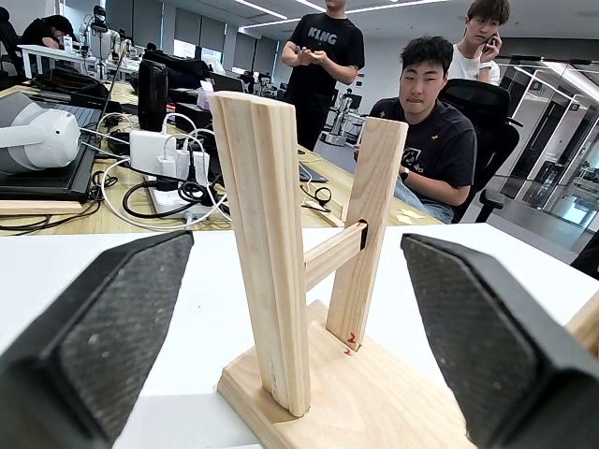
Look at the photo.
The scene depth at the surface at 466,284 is 63 millimeters.
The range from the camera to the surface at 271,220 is 120 millimeters.
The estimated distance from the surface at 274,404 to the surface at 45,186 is 437 millimeters.
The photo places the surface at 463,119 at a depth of 1029 millimeters.
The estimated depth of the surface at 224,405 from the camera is 216 millimeters.
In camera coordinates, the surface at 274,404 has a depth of 197 millimeters.
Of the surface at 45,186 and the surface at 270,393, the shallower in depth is the surface at 270,393.
